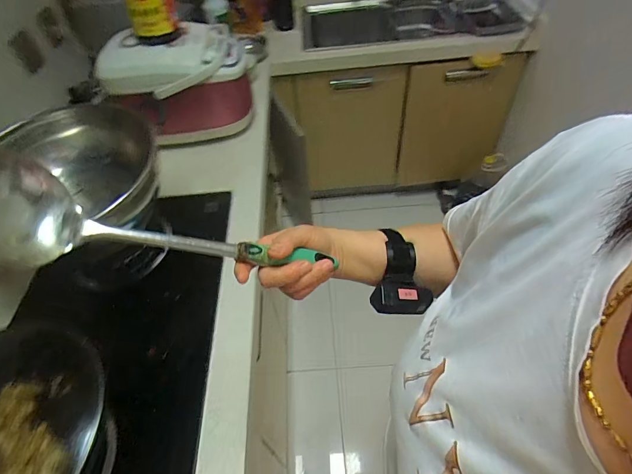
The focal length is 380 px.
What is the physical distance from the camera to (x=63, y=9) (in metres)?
1.253

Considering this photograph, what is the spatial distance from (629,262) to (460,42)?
5.038 feet

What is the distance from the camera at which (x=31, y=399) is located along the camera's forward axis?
0.567m

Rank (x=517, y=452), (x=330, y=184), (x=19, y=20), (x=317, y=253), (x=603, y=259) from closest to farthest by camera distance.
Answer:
1. (x=603, y=259)
2. (x=517, y=452)
3. (x=317, y=253)
4. (x=19, y=20)
5. (x=330, y=184)

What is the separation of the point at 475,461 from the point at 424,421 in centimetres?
5.4

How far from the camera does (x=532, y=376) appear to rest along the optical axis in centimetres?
24.0

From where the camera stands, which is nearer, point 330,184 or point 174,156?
point 174,156

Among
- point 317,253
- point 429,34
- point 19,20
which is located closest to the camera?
point 317,253

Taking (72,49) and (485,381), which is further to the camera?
(72,49)

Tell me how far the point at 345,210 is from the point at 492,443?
1.806 metres

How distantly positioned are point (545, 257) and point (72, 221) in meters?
0.375

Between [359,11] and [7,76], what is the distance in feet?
5.137

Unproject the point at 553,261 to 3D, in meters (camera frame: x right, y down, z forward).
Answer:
(0.152, 0.016, 0.246)

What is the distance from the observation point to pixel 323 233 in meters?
0.429

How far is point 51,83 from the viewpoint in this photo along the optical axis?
113.5 centimetres

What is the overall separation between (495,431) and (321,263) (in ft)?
0.680

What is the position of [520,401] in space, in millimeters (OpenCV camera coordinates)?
(130, 105, 244)

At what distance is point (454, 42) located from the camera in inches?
57.32

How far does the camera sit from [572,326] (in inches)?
8.74

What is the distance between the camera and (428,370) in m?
0.327

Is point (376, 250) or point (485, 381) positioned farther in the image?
point (376, 250)

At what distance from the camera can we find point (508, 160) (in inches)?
70.05

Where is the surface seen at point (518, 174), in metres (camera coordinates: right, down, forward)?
(0.156, -0.048, 0.296)
